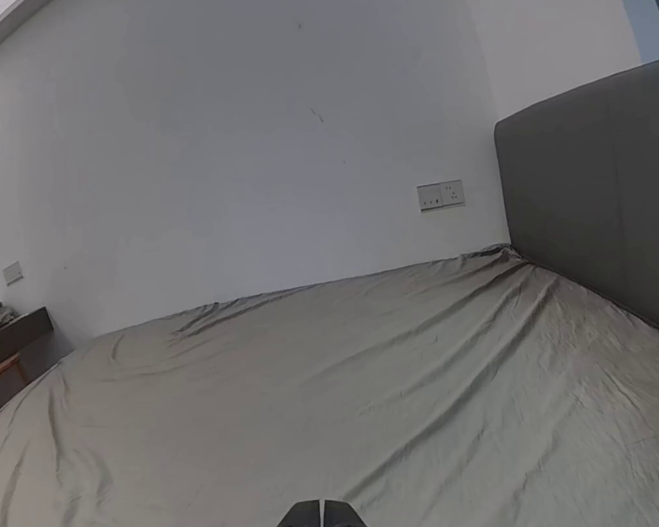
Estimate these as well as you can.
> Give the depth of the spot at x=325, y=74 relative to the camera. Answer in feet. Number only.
4.4
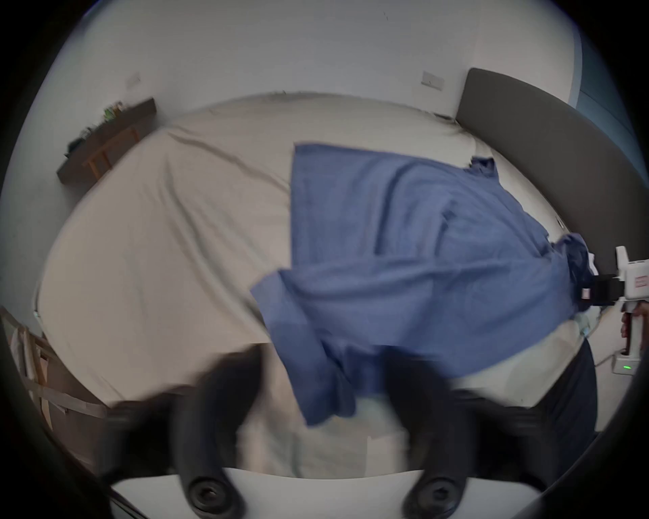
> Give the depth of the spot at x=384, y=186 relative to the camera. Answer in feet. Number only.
0.9
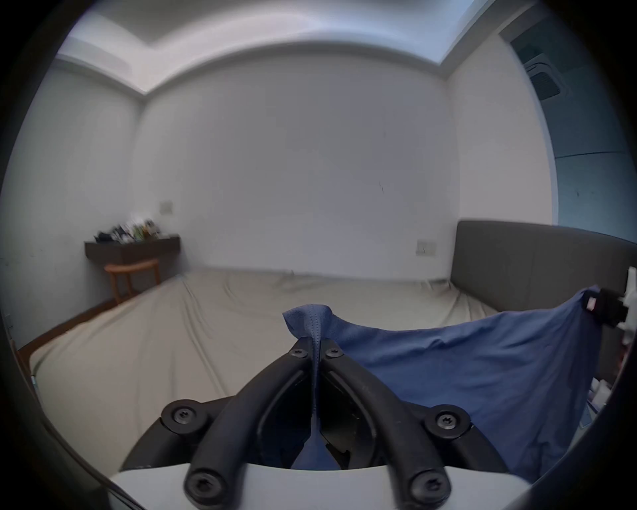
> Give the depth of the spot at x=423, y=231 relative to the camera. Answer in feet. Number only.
4.1
